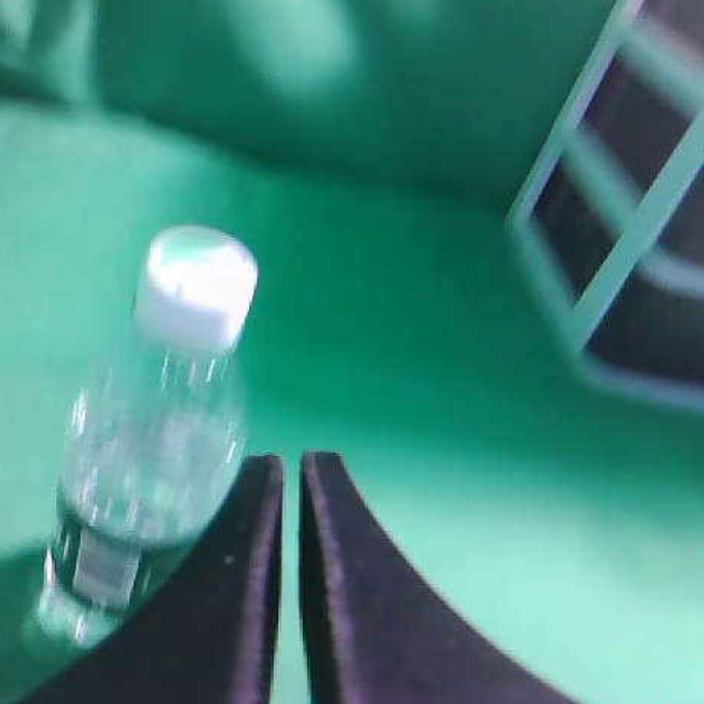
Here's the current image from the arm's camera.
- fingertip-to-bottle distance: 12 cm
